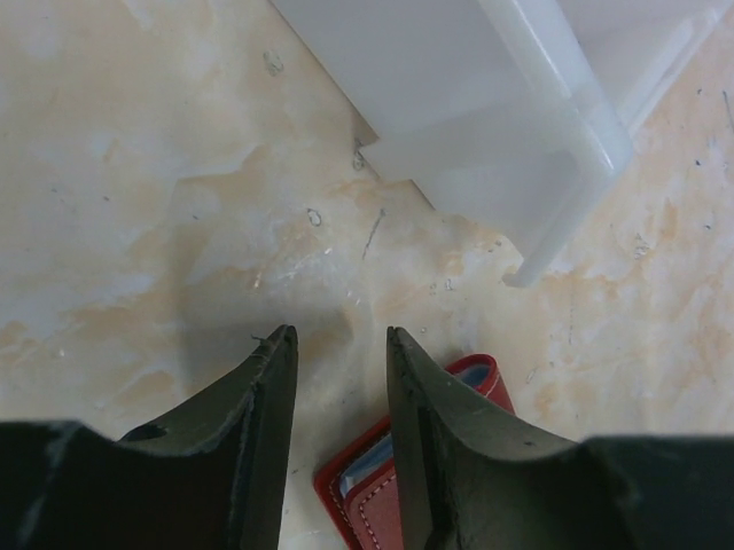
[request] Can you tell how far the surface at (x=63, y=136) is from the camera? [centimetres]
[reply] approximately 12.0 cm
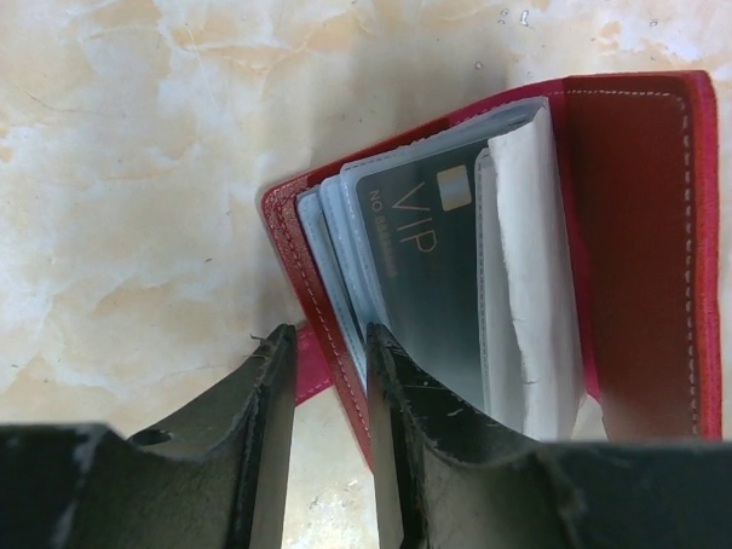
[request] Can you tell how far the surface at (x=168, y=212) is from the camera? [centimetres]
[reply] approximately 13.2 cm
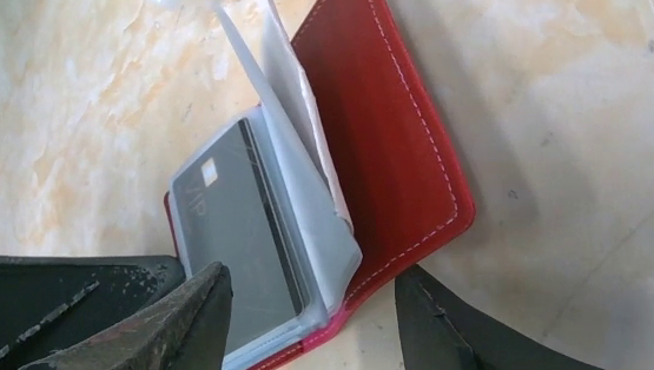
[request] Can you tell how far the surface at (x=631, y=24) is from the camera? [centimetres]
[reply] approximately 13.3 cm
